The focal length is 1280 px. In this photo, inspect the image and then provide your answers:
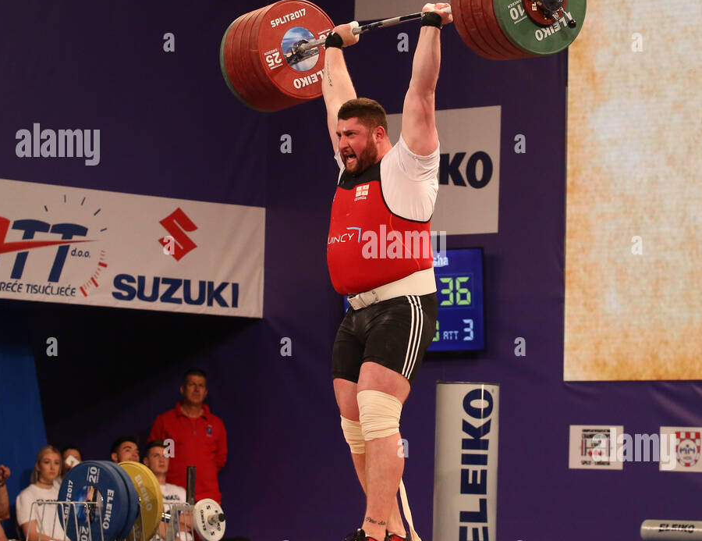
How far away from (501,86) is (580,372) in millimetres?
1995

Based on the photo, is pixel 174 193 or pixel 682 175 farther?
pixel 174 193

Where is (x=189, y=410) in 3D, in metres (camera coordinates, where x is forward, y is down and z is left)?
(9.21, 1.00, 1.16)

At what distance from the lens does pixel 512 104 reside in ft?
27.6

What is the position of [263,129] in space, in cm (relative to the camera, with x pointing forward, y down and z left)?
(961, -105, 65)

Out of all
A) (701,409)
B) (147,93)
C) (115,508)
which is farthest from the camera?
(147,93)

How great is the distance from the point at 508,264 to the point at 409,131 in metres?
4.92

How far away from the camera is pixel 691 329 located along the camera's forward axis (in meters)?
7.47

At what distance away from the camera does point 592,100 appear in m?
7.90

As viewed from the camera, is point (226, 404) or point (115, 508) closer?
point (115, 508)

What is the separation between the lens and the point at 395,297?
3.57 metres

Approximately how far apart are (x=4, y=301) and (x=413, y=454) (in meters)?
2.87

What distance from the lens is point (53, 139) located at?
8.44 metres

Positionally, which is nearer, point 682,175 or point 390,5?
point 682,175

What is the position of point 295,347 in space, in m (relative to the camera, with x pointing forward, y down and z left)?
(9.32, 0.56, 0.40)

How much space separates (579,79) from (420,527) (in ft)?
10.3

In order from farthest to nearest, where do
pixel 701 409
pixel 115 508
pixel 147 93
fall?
pixel 147 93 > pixel 701 409 > pixel 115 508

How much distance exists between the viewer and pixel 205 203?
30.2ft

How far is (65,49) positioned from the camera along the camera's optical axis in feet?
28.0

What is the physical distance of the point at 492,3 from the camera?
392 cm

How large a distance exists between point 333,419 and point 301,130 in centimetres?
213

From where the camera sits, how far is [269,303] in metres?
9.50

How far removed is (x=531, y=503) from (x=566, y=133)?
7.69 feet
